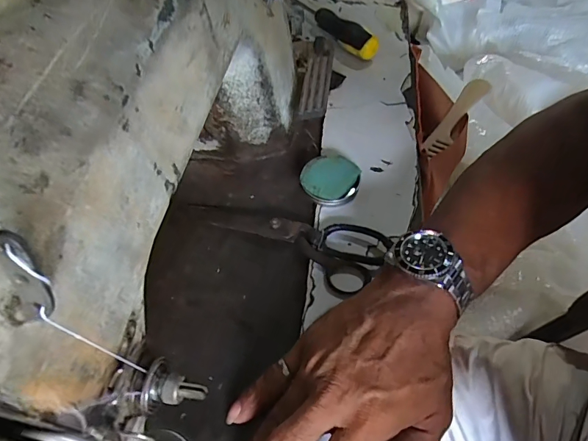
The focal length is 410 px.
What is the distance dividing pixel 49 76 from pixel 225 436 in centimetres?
24.0

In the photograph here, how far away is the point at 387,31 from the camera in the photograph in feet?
1.74

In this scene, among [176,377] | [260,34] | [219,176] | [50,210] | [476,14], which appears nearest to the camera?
[50,210]

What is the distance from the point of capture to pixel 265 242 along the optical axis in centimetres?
36.6

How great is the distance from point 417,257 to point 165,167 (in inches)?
6.73

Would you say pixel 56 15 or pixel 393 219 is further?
pixel 393 219

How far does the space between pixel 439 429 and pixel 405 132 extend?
0.952 ft

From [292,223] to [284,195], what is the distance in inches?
1.75

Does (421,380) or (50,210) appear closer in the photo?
(50,210)

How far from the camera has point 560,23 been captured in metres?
1.33

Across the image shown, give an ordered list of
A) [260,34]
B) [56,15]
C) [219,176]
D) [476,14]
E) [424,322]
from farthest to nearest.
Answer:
[476,14], [219,176], [260,34], [424,322], [56,15]

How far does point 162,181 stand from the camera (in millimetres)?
183

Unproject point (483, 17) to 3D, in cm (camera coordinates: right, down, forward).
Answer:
(67.6, -72.3, 141.8)

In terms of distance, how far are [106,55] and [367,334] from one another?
203 mm

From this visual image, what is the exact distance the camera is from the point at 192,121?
0.20 metres

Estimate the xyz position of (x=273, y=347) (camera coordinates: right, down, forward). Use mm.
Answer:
(-15, 96, 316)

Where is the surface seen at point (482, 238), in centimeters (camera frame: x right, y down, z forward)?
(13.4, 1.3, 28.3)

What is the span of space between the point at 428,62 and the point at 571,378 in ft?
2.71

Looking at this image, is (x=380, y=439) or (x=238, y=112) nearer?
(x=380, y=439)

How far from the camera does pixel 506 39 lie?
1367 mm

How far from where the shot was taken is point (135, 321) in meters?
0.18

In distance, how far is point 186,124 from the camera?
201 millimetres

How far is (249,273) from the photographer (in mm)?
355
